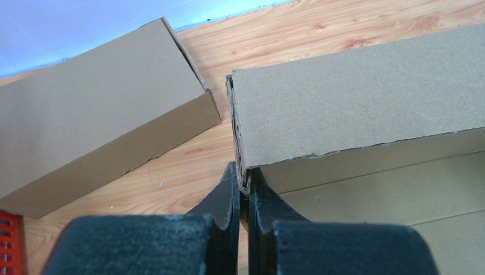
**The box located at <359, 120> stays put while the cardboard located at <96, 114> is moved to it. Is that move closer to the camera or farther from the camera?**
closer

**In this photo, is the gripper on the right or the left side of the cardboard located at <96, 114>?**
right

**Look at the box located at <359, 120>: is the cardboard located at <96, 114> to its left or its right in the photo?**
left

